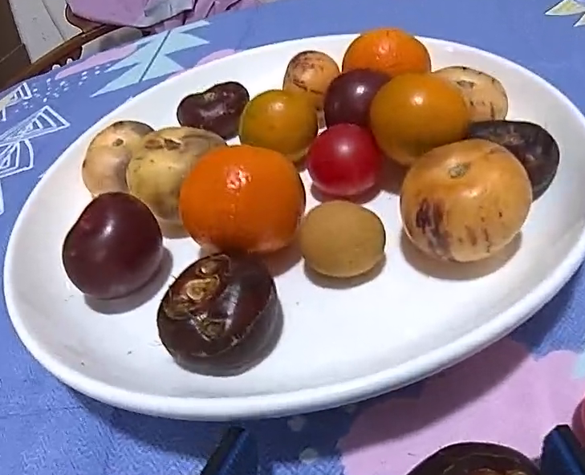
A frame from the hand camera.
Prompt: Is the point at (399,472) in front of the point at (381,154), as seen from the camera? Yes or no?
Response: yes

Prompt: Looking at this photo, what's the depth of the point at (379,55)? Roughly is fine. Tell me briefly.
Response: From the lens, the point at (379,55) is about 9 inches away.

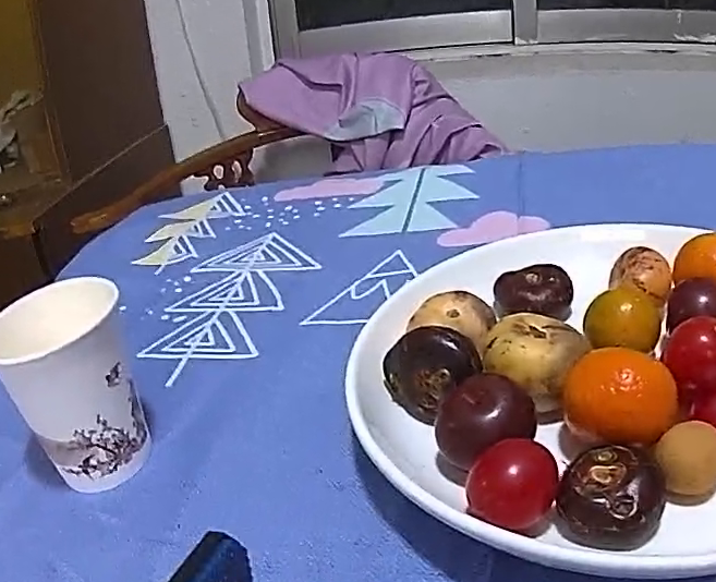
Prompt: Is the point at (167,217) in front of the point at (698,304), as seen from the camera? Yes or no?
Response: no

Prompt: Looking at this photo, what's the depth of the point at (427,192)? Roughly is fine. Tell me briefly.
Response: From the lens, the point at (427,192) is about 22 inches away.

